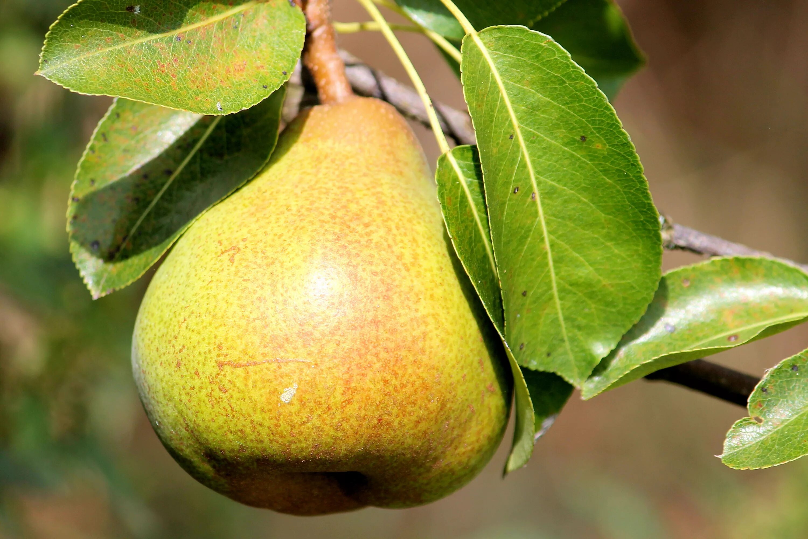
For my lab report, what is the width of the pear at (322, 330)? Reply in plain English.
The real width of the pear at (322, 330) is roughly 0.082 m.
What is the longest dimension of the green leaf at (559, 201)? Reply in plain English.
The overall length of the green leaf at (559, 201) works out to 0.069 m.
